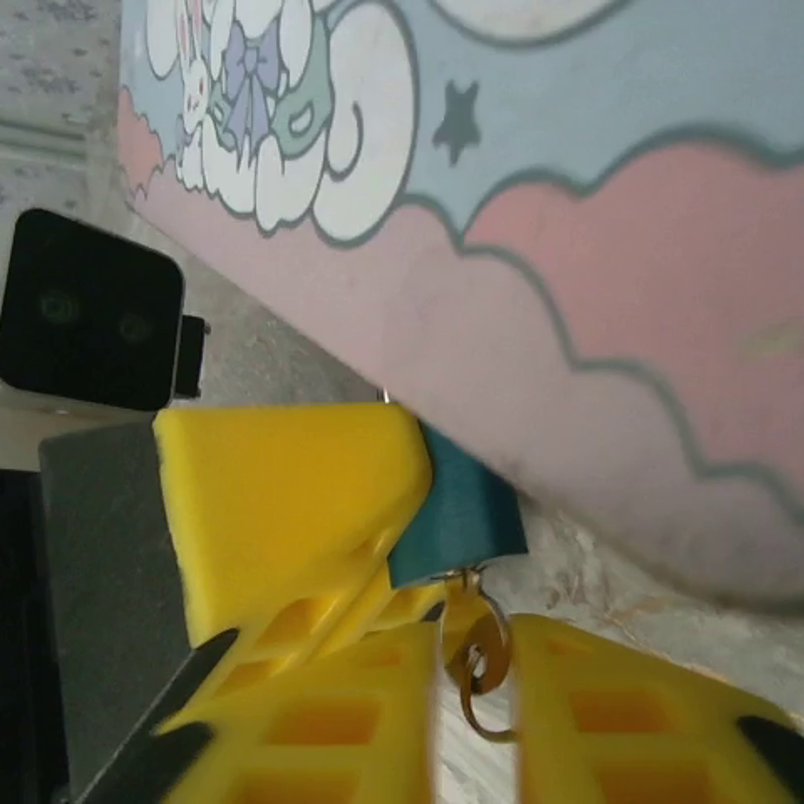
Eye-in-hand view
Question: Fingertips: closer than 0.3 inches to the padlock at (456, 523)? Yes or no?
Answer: No

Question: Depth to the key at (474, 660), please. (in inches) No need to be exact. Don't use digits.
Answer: Four inches

